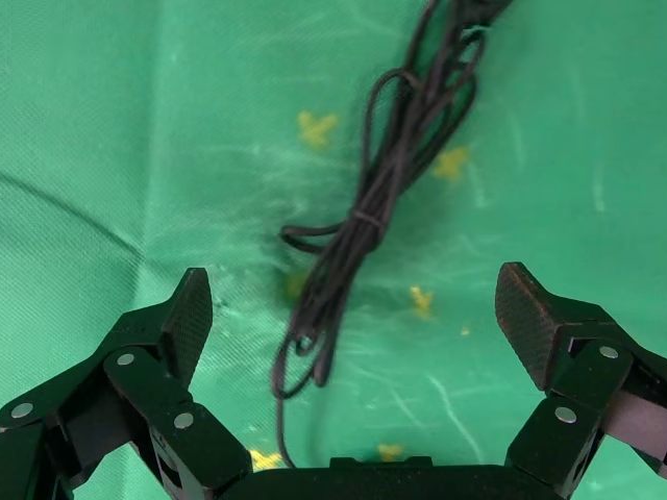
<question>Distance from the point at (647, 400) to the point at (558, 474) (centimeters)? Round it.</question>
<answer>4 cm</answer>
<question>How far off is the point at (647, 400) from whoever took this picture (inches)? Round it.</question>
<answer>4 in</answer>
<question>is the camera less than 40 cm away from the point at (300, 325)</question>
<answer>Yes</answer>
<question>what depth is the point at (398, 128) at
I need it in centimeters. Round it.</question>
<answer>16 cm</answer>
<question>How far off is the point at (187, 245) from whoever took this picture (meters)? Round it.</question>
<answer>0.16 m</answer>
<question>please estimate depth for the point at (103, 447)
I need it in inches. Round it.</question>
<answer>4 in</answer>
